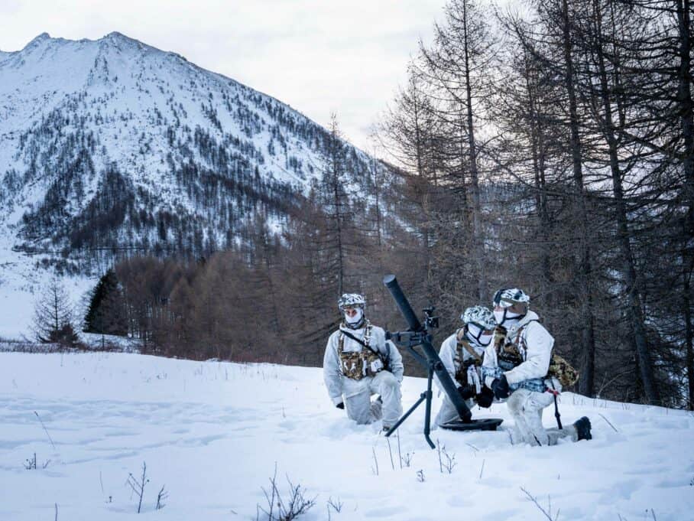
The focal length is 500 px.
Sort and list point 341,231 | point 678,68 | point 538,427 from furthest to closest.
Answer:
point 341,231
point 678,68
point 538,427

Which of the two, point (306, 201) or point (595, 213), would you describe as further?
point (306, 201)

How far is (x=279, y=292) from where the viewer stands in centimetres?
3642

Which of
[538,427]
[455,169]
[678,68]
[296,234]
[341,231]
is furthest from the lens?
[296,234]

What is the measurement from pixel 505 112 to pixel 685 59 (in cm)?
382

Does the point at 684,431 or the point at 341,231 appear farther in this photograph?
the point at 341,231

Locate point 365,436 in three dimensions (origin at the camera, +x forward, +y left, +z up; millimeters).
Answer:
(6169, -233, -2181)

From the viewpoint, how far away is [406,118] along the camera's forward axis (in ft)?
57.5

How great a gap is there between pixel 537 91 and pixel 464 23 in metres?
4.63

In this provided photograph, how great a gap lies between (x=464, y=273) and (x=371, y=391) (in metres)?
8.14

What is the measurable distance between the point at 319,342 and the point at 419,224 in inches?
465

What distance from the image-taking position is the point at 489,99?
44.7 feet

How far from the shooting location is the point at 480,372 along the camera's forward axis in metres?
6.23

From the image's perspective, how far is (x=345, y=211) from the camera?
24.5 m

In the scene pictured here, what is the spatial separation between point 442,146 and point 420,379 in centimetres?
672

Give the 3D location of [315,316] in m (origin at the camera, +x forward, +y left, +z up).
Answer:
(25.92, 1.65, -2.90)

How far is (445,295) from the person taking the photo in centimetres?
1505

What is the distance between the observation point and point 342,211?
80.4 feet

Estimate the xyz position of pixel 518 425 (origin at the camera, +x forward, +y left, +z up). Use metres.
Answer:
(5.27, -1.83, -1.76)

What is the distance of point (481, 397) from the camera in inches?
217

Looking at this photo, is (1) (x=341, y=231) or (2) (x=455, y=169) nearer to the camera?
(2) (x=455, y=169)

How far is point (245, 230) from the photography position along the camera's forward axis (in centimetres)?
5353

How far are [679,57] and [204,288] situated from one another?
49771 millimetres
